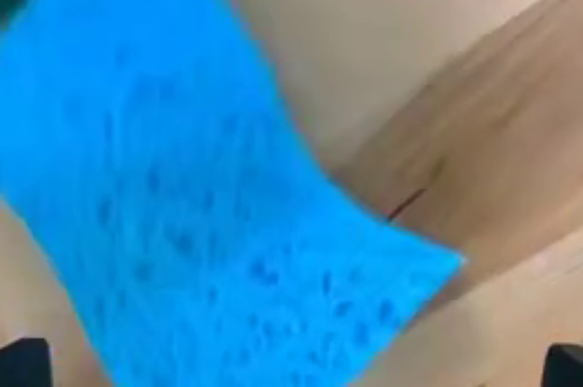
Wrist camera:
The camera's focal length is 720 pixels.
1. I'd like to know the width of the small bright blue sponge at (185, 285). [mm] Number only. (Use "absent" if it's out of view.)
61
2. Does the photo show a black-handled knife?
No
